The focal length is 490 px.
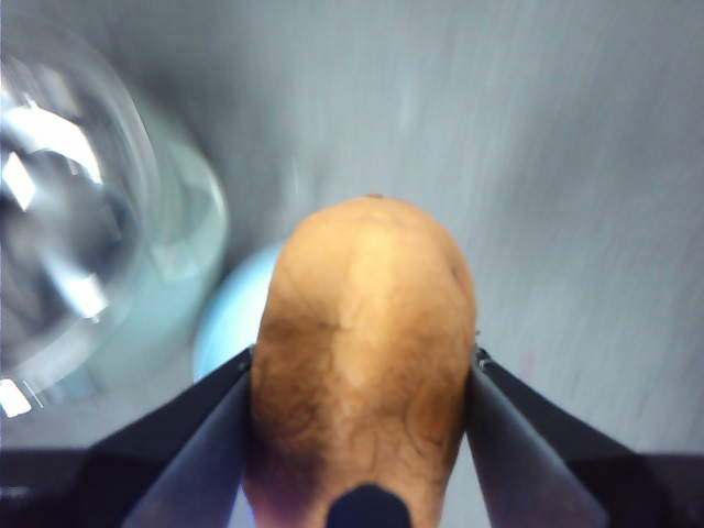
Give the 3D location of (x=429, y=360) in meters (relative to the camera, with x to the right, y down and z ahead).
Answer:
(0.014, 0.020, 0.103)

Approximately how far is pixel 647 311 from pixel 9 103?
0.493 metres

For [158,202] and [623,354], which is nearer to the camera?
[158,202]

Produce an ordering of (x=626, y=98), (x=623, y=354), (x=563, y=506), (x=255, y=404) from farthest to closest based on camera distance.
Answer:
(x=626, y=98), (x=623, y=354), (x=255, y=404), (x=563, y=506)

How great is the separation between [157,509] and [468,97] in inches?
16.05

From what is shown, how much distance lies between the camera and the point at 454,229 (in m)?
0.408

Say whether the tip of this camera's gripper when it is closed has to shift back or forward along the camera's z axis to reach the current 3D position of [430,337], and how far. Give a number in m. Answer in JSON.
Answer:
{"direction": "back", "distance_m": 0.030}

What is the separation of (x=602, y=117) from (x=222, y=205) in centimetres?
31.9

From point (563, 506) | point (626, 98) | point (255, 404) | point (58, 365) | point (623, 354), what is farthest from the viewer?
point (626, 98)

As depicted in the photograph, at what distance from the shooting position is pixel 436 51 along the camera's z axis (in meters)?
0.433

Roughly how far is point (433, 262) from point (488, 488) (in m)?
0.054

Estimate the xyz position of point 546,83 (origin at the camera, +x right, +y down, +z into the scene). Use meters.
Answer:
(0.157, -0.152, 0.422)

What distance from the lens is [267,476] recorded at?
108 mm

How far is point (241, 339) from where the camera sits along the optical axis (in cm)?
39.9

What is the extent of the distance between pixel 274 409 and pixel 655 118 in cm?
43.0

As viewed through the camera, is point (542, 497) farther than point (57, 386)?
No

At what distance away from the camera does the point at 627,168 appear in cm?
40.7

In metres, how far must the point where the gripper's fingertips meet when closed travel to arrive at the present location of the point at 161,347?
0.275

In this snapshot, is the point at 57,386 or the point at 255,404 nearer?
the point at 255,404

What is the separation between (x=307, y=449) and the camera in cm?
10.0

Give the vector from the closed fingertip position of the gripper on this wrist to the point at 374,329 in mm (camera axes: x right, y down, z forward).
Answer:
(3, -12, -34)

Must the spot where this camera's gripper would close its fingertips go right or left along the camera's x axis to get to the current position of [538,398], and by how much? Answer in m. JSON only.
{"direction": "right", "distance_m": 0.036}

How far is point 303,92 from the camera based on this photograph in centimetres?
43.3

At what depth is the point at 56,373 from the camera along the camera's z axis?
0.286 meters

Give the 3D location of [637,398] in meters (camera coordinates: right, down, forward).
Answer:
(0.213, 0.105, 0.384)

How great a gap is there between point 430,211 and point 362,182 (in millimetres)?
62

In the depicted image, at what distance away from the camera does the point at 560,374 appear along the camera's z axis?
389 millimetres
